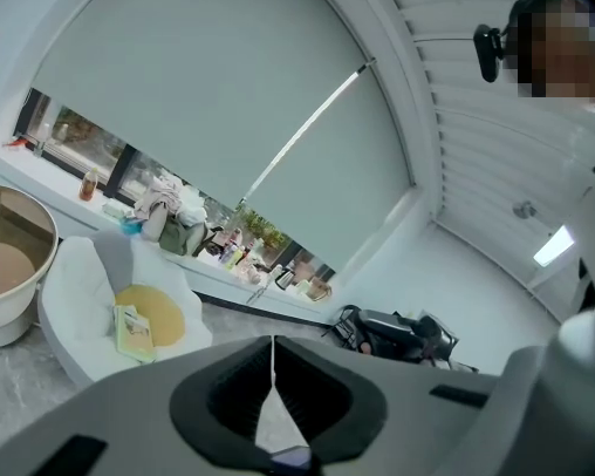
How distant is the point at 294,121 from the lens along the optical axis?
1.192m

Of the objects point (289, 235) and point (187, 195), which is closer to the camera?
point (187, 195)

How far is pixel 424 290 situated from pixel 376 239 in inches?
46.95

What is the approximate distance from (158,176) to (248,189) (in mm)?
761

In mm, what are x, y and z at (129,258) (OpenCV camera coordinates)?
(-895, 97, 695)

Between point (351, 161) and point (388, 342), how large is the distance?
171.2 centimetres

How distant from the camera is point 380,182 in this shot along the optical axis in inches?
78.14

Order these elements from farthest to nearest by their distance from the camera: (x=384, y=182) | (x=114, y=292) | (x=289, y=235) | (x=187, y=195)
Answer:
(x=384, y=182) → (x=289, y=235) → (x=187, y=195) → (x=114, y=292)

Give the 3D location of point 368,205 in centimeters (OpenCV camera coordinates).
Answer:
(85.0, -38.9, 207.7)

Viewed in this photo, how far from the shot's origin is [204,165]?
1030 mm

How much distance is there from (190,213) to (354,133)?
1524 mm

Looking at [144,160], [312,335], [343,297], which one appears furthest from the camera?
[343,297]

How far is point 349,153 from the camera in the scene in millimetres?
1573

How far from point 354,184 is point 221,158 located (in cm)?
130.1

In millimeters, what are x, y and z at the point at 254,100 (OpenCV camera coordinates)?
(-251, -912, 986)

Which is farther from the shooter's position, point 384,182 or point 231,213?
point 384,182

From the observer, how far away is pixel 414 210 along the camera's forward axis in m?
2.325

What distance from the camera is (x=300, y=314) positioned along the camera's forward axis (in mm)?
2159

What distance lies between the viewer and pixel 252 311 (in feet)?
5.466

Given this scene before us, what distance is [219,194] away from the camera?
1170 mm

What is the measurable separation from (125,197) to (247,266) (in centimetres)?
109.4

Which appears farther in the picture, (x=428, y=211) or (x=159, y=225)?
(x=428, y=211)

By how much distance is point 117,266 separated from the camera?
60.0cm
